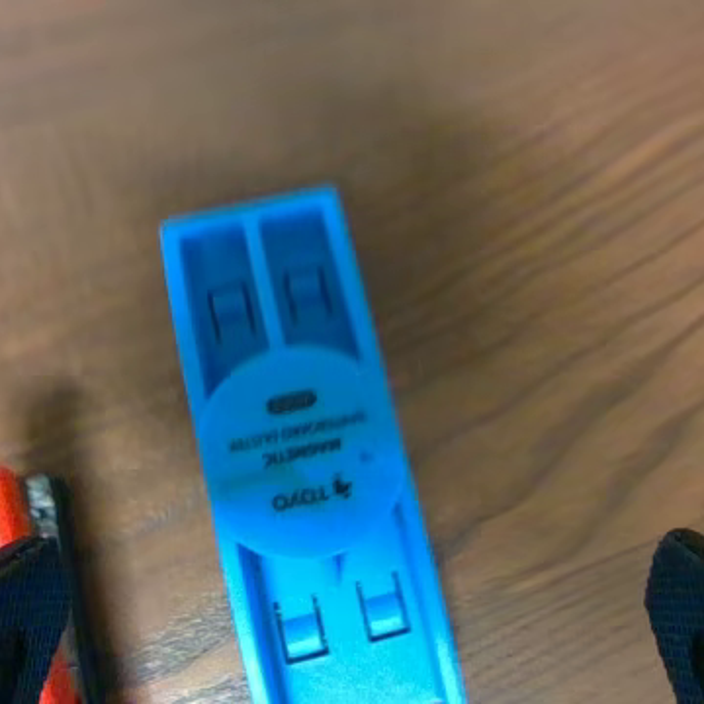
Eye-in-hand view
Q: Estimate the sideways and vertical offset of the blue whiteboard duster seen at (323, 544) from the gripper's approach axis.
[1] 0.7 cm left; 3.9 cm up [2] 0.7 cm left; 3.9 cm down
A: 2
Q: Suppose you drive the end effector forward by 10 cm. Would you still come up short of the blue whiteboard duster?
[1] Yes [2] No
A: 2
